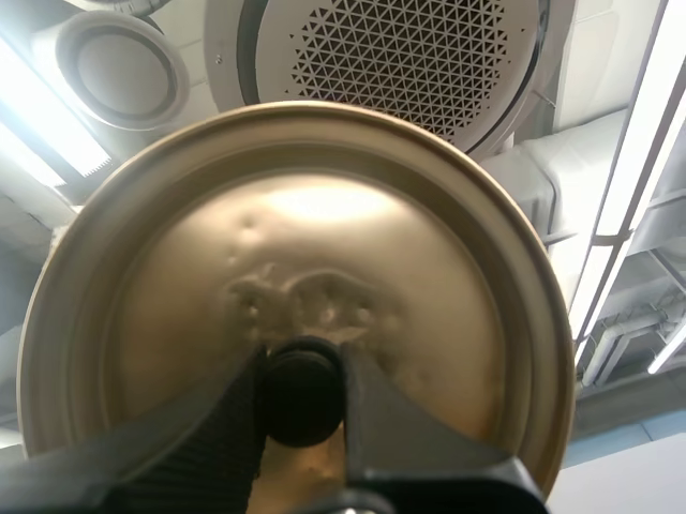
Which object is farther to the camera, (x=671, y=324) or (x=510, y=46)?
(x=671, y=324)

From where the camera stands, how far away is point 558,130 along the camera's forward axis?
1.745m

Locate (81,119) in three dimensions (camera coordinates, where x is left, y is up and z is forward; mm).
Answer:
(632, 322, 971)

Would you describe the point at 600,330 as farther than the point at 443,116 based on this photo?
Yes

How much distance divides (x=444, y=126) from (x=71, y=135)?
925mm

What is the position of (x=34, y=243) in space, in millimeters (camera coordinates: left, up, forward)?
(1372, 53, 1792)

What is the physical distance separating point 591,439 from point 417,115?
4.187 meters

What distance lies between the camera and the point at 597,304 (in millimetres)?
2230

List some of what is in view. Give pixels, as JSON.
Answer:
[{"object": "lid", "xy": [322, 247]}]

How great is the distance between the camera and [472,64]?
1022 mm

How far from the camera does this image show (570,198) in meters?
1.685

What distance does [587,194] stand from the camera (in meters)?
1.686

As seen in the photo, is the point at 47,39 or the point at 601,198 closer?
the point at 47,39

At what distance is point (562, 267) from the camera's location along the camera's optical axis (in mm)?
2015

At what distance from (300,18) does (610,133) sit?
1480 mm

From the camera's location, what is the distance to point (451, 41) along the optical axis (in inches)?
38.01

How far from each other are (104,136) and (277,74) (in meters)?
0.466

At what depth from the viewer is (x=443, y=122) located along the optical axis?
113.0 cm
